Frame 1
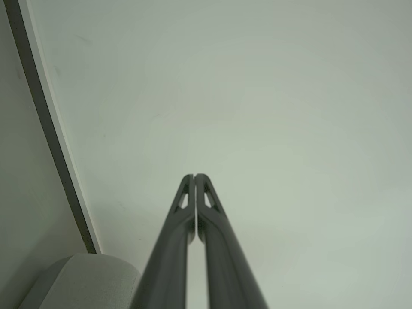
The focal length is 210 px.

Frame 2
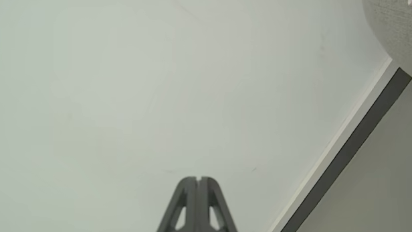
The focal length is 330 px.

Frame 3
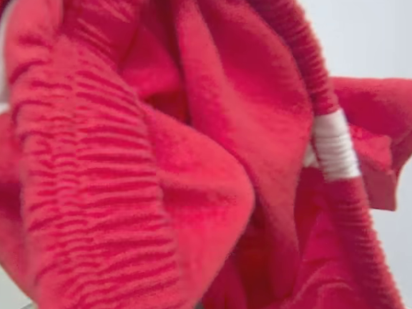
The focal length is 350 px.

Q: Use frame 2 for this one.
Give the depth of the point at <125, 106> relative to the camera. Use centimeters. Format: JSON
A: {"estimate_cm": 66.5}
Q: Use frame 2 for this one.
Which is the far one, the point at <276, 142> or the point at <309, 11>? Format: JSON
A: {"estimate": "point at <276, 142>"}
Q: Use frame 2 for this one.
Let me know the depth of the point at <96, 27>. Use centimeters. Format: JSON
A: {"estimate_cm": 60.2}
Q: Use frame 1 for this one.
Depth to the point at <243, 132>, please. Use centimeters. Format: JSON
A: {"estimate_cm": 67.8}
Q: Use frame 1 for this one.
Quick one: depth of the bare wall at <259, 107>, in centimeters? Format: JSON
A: {"estimate_cm": 64.5}
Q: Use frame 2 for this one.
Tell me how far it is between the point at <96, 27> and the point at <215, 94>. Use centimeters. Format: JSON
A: {"estimate_cm": 25.1}
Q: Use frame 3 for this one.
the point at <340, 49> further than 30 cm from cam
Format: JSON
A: {"estimate": true}
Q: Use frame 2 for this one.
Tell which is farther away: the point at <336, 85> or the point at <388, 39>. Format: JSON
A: {"estimate": "point at <336, 85>"}
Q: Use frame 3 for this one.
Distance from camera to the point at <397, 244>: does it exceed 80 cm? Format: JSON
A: {"estimate": false}
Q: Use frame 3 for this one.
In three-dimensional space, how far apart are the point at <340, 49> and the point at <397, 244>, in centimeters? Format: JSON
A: {"estimate_cm": 36.1}
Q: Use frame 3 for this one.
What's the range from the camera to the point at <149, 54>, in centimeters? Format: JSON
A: {"estimate_cm": 8.6}
